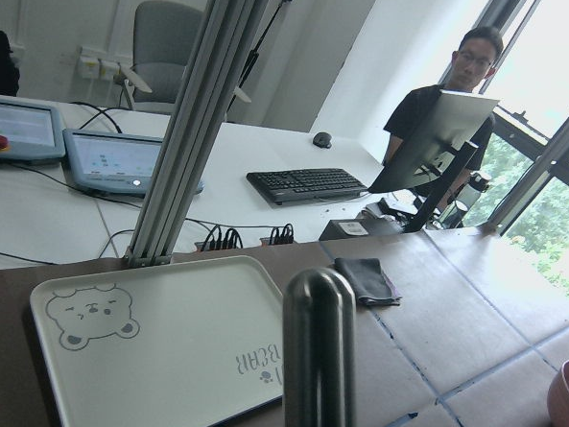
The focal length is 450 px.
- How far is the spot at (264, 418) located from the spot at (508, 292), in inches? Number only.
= 26
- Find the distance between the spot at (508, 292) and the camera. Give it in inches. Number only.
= 37
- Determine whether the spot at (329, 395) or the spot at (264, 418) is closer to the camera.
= spot at (329, 395)
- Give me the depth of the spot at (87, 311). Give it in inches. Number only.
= 22
